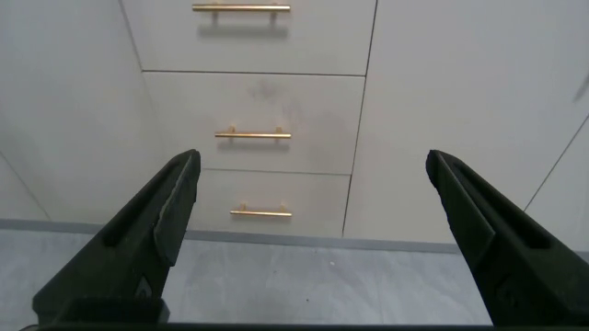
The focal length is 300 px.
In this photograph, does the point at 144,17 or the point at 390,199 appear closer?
the point at 144,17

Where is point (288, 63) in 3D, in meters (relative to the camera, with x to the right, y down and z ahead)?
(-0.013, -0.179, 0.523)

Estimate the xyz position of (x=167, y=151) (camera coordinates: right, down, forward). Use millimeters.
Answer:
(-284, -33, 659)

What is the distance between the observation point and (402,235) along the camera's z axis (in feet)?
2.544

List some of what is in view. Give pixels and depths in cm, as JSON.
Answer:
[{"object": "drawers", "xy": [253, 110], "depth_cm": 58.1}]

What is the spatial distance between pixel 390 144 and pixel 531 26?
28.7cm

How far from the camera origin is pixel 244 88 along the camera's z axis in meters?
0.555

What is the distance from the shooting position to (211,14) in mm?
484

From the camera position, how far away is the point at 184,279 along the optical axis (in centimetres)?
80.8

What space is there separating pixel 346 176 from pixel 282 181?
5.71 inches

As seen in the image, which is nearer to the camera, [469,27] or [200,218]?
[469,27]

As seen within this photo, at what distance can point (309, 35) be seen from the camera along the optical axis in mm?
494

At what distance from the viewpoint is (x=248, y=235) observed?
891 mm

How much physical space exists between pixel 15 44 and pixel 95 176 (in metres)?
0.312

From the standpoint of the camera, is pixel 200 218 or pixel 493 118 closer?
pixel 493 118

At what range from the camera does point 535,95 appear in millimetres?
538

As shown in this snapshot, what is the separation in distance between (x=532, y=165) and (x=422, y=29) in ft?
1.316

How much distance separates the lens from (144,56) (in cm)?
53.3
